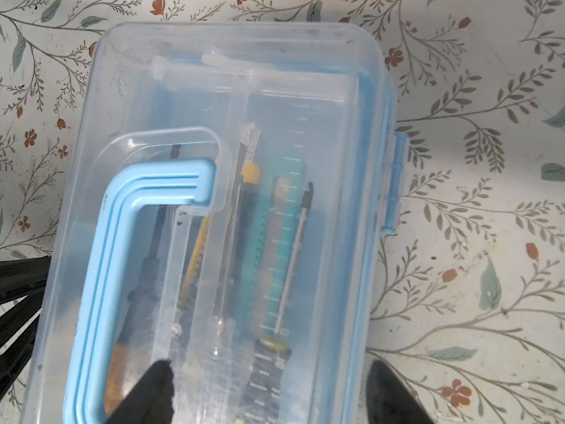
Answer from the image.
the point at x=528, y=98 depth estimate (cm) = 23
depth at the point at x=496, y=192 (cm) = 23
the point at x=531, y=334 depth (cm) = 22
